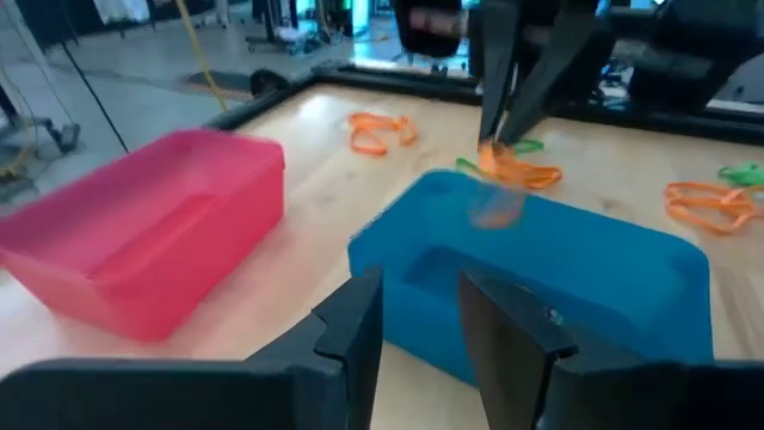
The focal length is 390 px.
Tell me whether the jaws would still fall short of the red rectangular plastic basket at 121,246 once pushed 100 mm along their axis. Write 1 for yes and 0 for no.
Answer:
1
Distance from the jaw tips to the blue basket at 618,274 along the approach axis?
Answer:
I'd say 13.6 cm.
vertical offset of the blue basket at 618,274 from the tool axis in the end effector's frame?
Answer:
Move the gripper 6.9 cm down.
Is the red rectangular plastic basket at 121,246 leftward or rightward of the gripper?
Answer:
Left, as far as I can tell.
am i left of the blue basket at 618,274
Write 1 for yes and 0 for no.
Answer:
1
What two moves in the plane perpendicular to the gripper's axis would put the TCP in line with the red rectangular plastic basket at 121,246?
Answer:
Shift 23.9 cm left and 8.0 cm down.
